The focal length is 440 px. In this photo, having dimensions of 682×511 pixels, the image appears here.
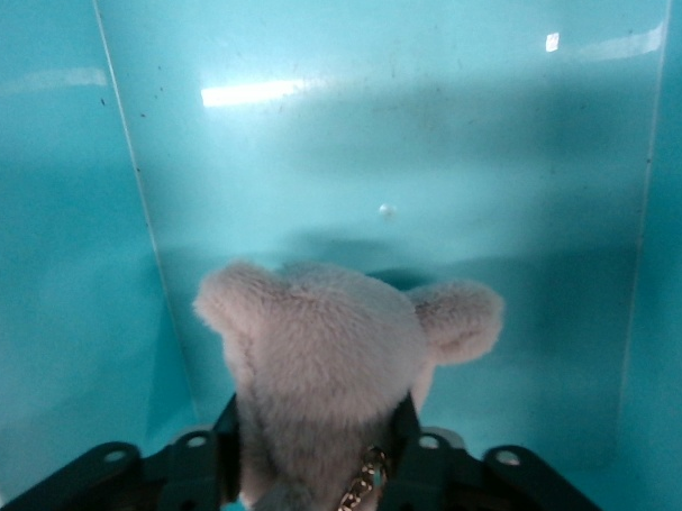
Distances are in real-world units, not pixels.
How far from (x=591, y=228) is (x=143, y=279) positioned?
0.20 metres

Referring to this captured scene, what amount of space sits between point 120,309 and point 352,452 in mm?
109

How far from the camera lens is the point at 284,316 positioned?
14.4cm

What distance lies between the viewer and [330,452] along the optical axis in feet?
0.43

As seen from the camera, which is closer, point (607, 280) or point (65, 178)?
point (65, 178)

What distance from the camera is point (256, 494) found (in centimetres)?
13.2

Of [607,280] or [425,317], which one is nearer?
[425,317]

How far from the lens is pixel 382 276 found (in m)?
0.20

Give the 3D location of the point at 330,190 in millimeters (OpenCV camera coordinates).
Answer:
(-4, -28, 188)

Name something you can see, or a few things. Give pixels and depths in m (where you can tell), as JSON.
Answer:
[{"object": "grey plush toy", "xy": [326, 365], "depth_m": 0.137}, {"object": "small metal chain", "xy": [364, 481]}]

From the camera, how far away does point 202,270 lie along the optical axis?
8.01 inches

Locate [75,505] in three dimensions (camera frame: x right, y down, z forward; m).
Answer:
(-0.056, 0.053, 0.093)

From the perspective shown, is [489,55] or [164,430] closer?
[489,55]

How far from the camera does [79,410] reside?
0.15m

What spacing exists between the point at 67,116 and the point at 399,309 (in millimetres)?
136

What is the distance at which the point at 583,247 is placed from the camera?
0.620ft

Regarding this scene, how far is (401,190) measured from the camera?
0.19m

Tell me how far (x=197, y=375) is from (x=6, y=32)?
0.16m
